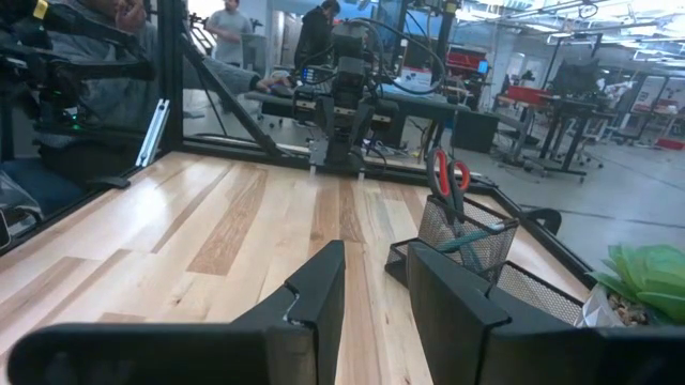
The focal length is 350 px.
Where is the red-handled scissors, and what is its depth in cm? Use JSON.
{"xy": [447, 190], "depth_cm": 42.9}
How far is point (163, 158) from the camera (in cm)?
69.5
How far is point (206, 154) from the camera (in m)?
0.757
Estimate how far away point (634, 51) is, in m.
3.715
